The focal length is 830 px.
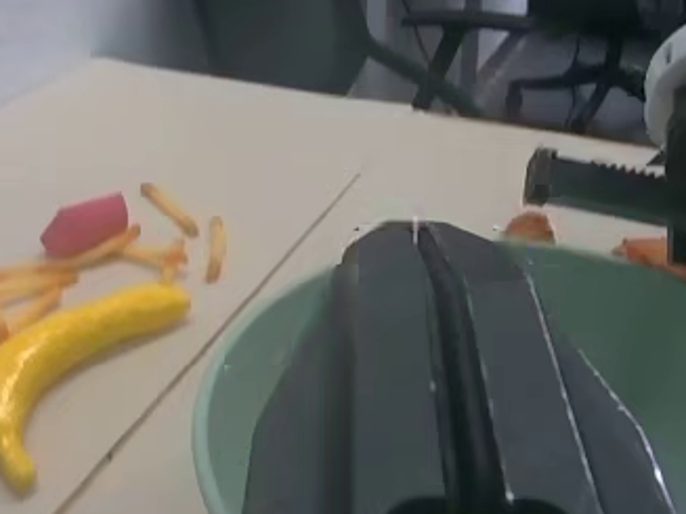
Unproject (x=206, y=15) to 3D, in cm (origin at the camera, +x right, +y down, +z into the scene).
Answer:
(-15.8, -28.0, 94.7)

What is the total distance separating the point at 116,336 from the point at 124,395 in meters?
0.039

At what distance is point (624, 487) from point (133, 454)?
37.3cm

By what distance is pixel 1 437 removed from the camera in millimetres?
386

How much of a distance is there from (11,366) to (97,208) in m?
0.157

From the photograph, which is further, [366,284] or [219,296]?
[219,296]

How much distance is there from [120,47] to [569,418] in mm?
891

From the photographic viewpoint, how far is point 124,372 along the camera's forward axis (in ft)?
1.489

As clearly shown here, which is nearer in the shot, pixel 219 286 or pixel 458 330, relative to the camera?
pixel 458 330

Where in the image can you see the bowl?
(244,437)

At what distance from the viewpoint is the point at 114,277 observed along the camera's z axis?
53.8 cm

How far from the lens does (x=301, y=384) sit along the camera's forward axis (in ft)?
0.225

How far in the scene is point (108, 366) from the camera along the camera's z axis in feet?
1.497

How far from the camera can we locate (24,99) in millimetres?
826

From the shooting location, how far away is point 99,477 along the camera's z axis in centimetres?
39.2

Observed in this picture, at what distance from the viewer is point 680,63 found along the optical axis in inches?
7.54

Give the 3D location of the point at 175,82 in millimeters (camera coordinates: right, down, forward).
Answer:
(-180, -187, 883)
